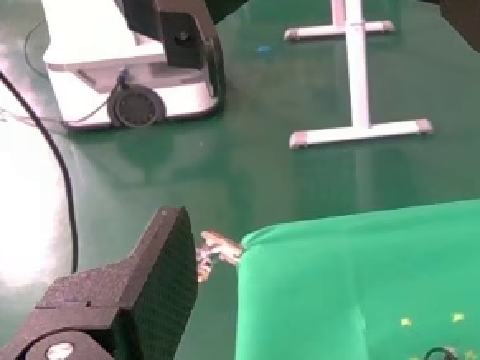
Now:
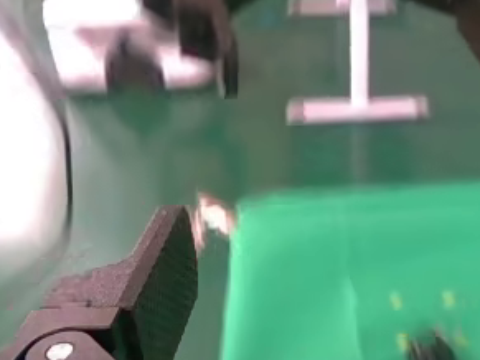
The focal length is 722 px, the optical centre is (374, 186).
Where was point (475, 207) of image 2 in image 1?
[479, 222]
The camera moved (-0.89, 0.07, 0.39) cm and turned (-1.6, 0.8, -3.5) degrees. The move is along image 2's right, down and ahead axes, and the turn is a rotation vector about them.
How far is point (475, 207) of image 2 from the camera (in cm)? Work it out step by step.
In image 1: (479, 222)
Lens distortion: small
Corrected for the turn = (479, 222) rotated by (1.6, -0.8, 3.5) degrees = (467, 208)
Shift in x = 467 - 475 = -8 px, too small to triangulate
Depth ≈ 82.8 cm
